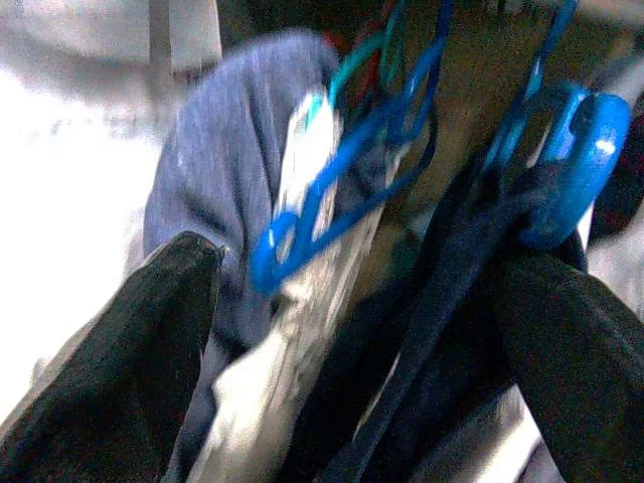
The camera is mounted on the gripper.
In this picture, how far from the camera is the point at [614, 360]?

6.0 centimetres

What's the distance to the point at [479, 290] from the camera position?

9.7 centimetres

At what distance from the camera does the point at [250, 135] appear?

15.1 centimetres

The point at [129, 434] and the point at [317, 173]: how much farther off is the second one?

9.9 centimetres

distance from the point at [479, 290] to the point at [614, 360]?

3.7 centimetres

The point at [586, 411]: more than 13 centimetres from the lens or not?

Nope

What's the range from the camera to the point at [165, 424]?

7.1 centimetres

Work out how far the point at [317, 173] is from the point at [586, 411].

11.5 centimetres

